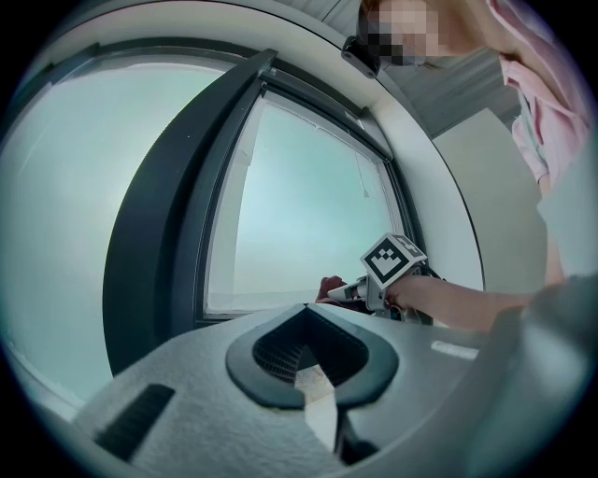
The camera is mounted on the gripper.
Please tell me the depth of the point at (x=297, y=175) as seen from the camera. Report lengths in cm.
40.8 cm.

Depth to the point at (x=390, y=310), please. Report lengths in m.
Maybe 0.186 m.

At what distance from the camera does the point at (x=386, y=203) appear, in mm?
I'd estimate 690 mm.

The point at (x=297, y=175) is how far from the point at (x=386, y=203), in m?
They're about 0.549 m apart.

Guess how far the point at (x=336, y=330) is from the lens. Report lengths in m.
I'd say 0.074 m.

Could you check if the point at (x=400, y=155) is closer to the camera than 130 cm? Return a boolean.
True

